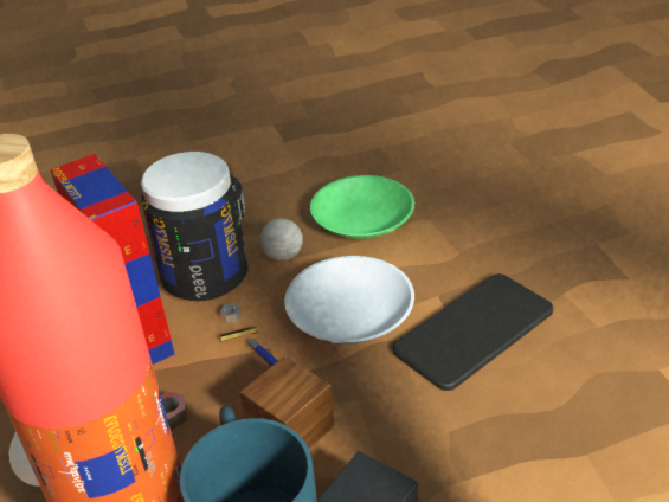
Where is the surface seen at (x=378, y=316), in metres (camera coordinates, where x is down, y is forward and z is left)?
(0.058, 0.753, -0.039)

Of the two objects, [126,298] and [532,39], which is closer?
[126,298]

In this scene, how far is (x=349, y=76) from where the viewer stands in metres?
1.13

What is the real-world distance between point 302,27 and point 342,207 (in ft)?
1.57

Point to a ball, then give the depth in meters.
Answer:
(281, 239), 0.802 meters

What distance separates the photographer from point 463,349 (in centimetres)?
70.9

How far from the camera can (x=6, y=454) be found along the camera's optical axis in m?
0.66

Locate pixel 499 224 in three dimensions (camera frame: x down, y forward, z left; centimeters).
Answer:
(-2.7, 85.4, -16.6)

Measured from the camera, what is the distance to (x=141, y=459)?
521 mm

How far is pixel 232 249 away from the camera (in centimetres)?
76.9

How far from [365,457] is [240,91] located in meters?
0.66

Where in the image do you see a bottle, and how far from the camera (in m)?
(65, 346), 0.443 m

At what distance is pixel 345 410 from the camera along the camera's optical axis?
2.219ft

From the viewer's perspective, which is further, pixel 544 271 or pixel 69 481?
pixel 544 271

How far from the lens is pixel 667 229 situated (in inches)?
32.72

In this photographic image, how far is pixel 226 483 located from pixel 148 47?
32.04 inches

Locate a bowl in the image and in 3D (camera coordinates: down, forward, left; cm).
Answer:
(362, 206), at (-4.6, 88.6, -3.0)

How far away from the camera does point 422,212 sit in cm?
87.8

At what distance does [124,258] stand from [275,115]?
1.470 feet

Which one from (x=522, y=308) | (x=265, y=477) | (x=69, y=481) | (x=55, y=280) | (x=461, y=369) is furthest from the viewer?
(x=522, y=308)

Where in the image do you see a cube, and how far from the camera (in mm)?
[291,400], 624 mm
